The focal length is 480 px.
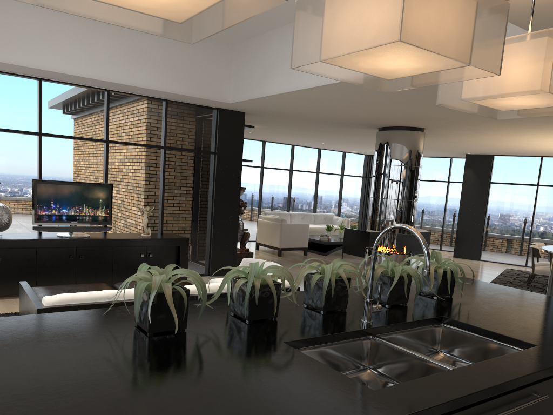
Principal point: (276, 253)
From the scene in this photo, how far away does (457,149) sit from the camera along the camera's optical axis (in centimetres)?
1156

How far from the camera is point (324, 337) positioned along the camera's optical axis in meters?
1.73

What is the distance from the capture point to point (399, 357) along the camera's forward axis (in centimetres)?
176

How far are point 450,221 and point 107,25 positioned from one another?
11.0 m

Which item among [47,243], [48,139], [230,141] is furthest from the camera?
[230,141]

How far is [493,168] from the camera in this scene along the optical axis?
12.2 m

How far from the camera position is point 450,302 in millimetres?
2414

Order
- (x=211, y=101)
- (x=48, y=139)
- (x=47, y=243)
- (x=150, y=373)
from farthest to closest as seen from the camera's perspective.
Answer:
(x=211, y=101), (x=48, y=139), (x=47, y=243), (x=150, y=373)

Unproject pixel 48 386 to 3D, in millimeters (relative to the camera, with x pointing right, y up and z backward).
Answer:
(-558, -327, -1169)

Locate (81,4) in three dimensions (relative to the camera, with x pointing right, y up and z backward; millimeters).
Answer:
(-570, 726, -1393)

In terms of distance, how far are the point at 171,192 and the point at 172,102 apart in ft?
4.41

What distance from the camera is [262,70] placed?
20.8 feet

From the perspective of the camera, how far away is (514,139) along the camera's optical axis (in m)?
8.79

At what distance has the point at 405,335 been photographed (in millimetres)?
2001

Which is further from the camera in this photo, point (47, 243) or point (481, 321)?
point (47, 243)

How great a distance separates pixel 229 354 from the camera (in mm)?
1471

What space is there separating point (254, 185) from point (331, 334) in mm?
11432

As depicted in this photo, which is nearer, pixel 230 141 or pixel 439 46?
pixel 439 46

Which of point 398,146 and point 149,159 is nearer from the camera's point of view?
point 149,159

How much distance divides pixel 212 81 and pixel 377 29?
5.80 m

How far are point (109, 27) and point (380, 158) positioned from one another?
4825 mm

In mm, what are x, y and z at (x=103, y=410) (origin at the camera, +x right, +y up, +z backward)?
(-389, -353, -1071)

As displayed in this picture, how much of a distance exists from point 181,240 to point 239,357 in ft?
18.2
